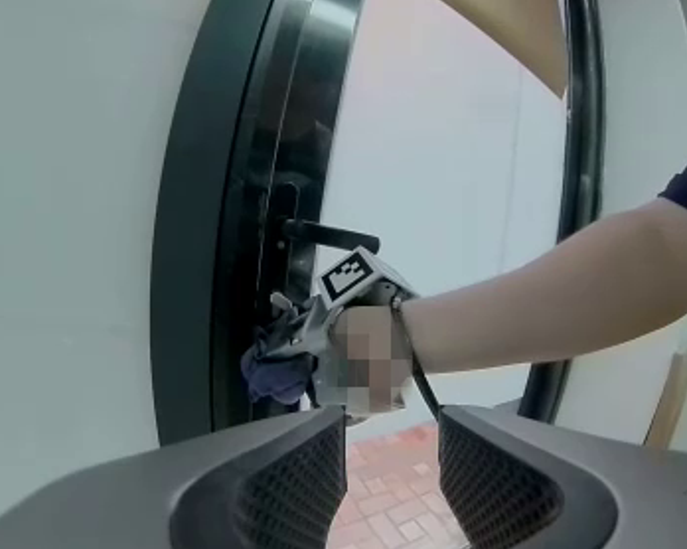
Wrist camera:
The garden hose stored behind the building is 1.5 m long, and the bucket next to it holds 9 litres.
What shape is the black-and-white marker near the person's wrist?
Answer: The marker is square.
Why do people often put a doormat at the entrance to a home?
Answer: It lets people wipe dirt and water off their shoes before going inside.
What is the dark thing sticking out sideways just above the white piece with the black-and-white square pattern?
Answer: A door handle
Depth to the handle at [324, 237], please. [centimeters] Number only.
Answer: 34.7
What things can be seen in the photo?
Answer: There is an open doorway with a dark frame, a lever, a person's arm, a dark bunched-up cloth, a patterned marker, brick paving and two dark gripper jaws.
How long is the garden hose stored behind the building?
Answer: The garden hose is 1.5 m long.
